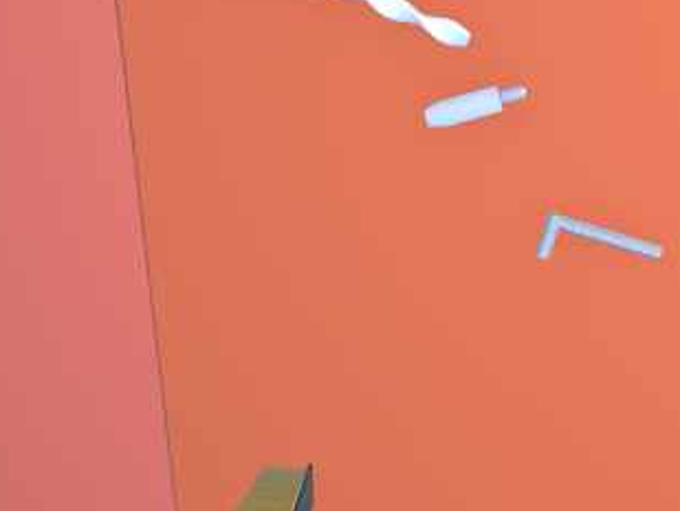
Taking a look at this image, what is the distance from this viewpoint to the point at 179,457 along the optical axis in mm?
430

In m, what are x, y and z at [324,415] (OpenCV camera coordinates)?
(-0.006, 0.075, 0.414)

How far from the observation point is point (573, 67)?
0.355 m

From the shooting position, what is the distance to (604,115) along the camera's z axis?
35.9 centimetres

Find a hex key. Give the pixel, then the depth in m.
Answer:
(590, 234), 0.367 m

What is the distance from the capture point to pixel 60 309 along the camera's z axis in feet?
4.165

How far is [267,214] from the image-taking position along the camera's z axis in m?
0.392

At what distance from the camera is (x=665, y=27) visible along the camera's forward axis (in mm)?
345

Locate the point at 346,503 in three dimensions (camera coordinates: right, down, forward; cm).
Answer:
(0.4, 11.8, 42.4)

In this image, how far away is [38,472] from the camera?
4.407 feet

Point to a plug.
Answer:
[472, 106]

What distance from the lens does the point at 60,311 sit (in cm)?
127.0
